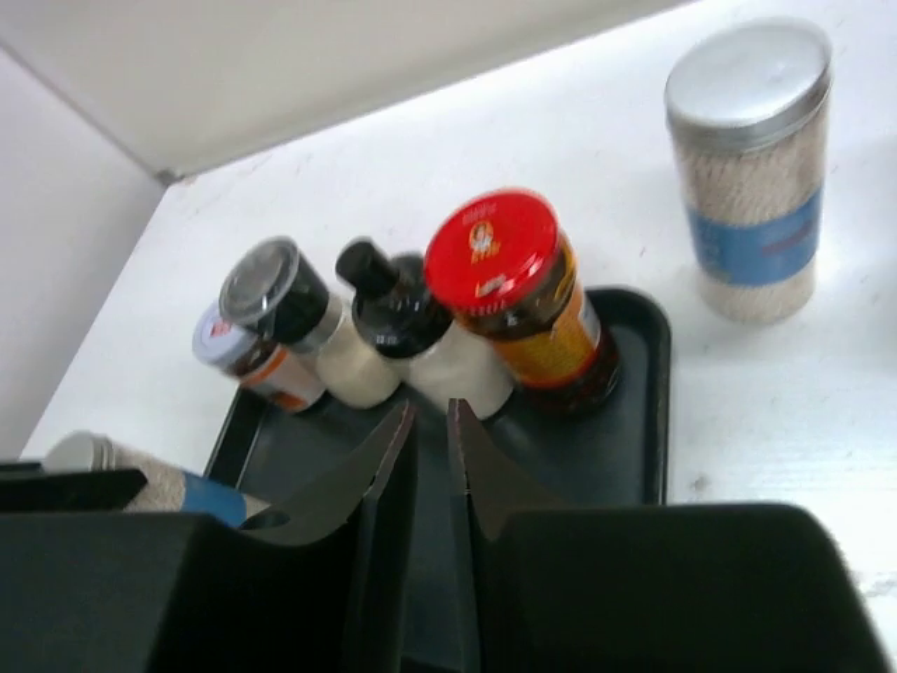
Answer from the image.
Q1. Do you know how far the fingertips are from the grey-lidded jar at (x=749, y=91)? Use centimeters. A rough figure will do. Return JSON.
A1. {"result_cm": 17}

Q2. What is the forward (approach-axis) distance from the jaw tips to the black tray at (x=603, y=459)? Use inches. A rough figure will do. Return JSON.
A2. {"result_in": 3}

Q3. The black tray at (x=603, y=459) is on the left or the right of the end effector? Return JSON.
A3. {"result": "right"}

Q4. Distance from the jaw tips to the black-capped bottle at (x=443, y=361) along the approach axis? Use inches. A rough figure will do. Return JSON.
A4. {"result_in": 4}

